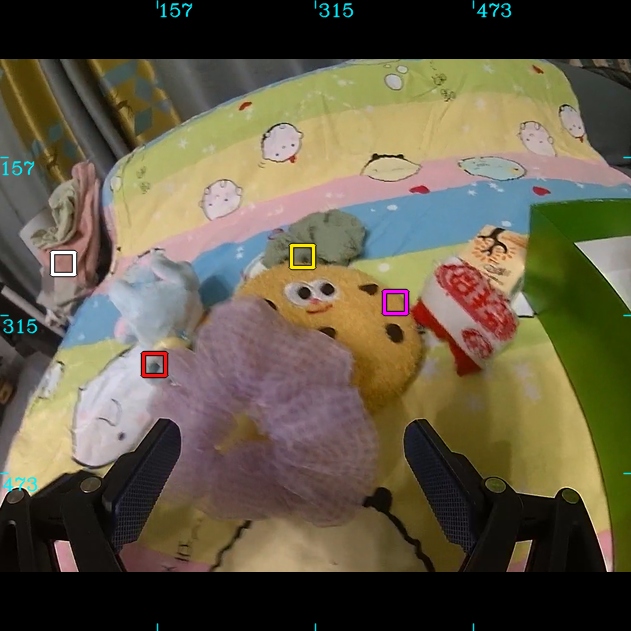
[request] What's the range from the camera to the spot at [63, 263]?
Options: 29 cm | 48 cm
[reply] 48 cm
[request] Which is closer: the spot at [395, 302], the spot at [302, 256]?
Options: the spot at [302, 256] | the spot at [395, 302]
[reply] the spot at [395, 302]
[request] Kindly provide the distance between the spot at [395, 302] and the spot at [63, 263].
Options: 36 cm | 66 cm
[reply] 66 cm
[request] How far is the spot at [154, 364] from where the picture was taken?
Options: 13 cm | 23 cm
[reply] 23 cm
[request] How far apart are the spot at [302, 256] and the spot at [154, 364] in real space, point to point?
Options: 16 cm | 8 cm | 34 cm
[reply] 16 cm
